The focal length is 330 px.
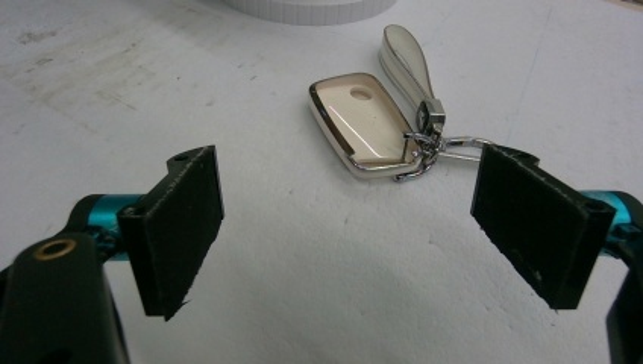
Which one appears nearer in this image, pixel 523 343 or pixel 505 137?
pixel 523 343

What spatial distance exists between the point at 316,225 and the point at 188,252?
0.069 m

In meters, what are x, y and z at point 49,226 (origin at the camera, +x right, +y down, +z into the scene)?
(-0.113, 0.019, 0.136)

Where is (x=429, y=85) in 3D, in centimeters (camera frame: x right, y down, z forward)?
(6.0, -5.3, 18.1)

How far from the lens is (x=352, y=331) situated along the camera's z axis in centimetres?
11.9

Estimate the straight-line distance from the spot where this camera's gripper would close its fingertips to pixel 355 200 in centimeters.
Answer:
4.1

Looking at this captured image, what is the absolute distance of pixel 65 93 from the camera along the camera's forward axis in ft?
0.605

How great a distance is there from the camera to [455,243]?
0.468 feet

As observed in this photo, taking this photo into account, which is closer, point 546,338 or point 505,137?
point 546,338

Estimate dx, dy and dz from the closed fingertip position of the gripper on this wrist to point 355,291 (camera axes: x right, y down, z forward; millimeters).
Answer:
(4, 36, 15)

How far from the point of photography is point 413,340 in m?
0.118

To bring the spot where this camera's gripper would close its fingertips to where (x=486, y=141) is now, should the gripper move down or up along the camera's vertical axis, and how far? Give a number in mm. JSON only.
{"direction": "up", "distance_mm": 28}

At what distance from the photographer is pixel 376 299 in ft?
0.415

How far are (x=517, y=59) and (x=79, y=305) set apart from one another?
274 millimetres

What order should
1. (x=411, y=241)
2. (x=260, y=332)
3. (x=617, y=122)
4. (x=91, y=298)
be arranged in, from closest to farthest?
(x=91, y=298) < (x=260, y=332) < (x=411, y=241) < (x=617, y=122)

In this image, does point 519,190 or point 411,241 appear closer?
point 519,190

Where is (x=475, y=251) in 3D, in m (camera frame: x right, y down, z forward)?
(0.066, 0.030, 0.141)

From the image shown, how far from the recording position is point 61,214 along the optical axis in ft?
0.459

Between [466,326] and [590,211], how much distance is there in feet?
0.240

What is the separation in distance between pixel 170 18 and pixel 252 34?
0.203ft

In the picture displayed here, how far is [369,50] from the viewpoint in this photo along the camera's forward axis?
22.6 cm

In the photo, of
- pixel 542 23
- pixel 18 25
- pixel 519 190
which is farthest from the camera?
pixel 542 23

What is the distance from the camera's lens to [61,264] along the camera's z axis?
5.9 cm

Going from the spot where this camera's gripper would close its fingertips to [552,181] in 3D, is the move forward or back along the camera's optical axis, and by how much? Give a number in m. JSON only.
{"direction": "back", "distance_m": 0.033}

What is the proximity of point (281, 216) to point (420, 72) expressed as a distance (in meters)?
0.115

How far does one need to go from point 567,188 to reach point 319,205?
3.73 inches

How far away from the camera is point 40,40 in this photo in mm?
212
